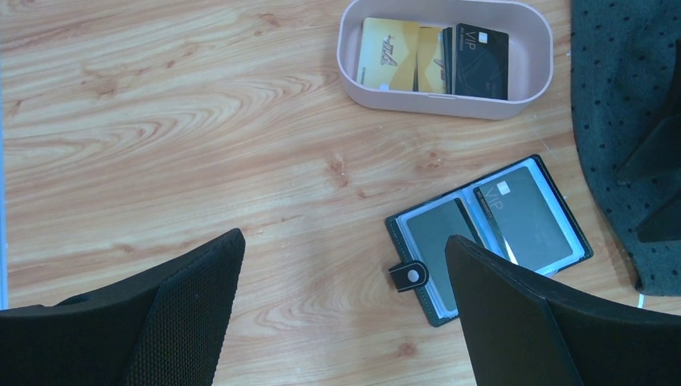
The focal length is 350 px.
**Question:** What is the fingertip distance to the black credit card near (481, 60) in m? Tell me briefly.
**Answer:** 0.269 m, roughly.

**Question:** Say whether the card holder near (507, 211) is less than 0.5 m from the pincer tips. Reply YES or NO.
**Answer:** YES.

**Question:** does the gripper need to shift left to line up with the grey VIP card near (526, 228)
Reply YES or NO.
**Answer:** NO.

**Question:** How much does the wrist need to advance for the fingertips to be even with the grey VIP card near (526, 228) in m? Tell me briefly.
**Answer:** About 0.092 m, forward only.

